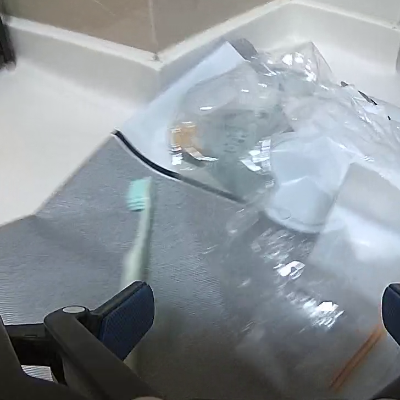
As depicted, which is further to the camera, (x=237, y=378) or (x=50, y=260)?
(x=50, y=260)

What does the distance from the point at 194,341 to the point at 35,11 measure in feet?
1.45

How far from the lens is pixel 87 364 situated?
77 mm

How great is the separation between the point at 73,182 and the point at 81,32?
202 mm

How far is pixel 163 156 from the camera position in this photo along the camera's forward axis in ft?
1.06

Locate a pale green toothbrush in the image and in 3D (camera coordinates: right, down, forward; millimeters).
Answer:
(135,262), at (-41, 39, 252)

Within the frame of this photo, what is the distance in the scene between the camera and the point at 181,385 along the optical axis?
193 mm

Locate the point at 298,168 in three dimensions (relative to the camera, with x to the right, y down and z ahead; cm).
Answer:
(6.1, -2.0, 24.6)

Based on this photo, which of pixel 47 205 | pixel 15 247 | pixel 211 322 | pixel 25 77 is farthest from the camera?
pixel 25 77

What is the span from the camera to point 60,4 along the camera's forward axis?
0.40 m

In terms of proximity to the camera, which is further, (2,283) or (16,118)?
(16,118)

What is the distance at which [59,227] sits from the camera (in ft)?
0.90

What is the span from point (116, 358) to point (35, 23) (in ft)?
1.65

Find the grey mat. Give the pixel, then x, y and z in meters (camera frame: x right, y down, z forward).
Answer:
[62,241], at (-0.093, 0.028, 0.264)

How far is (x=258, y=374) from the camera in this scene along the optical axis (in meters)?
0.19

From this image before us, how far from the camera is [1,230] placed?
0.26m

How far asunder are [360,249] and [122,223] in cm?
15.7

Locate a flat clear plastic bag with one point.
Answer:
(397,247)

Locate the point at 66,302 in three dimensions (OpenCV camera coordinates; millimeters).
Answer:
(-77, 57, 219)

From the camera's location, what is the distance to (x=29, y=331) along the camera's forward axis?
0.10 m
